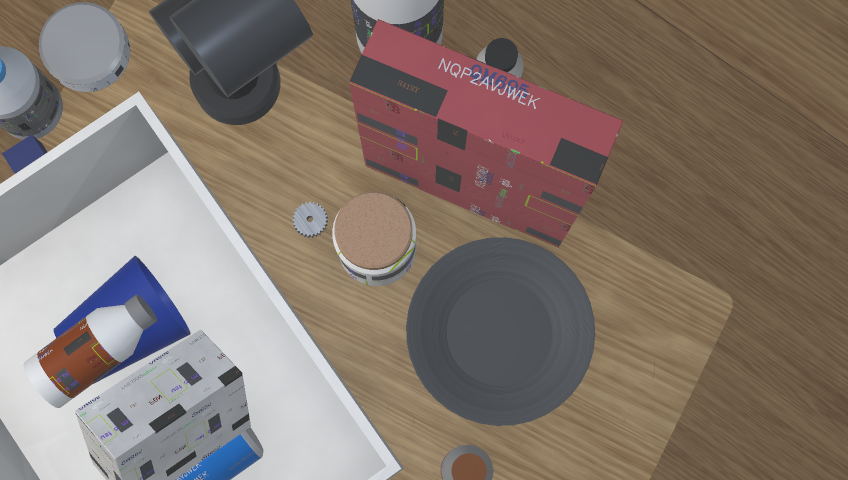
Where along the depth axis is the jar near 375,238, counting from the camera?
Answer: 1.21 m.
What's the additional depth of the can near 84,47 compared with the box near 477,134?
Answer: 0.29 m.
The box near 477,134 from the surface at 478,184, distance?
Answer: 0.17 m.
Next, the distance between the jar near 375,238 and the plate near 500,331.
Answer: 0.17 m.
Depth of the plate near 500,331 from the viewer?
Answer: 1.30 m.
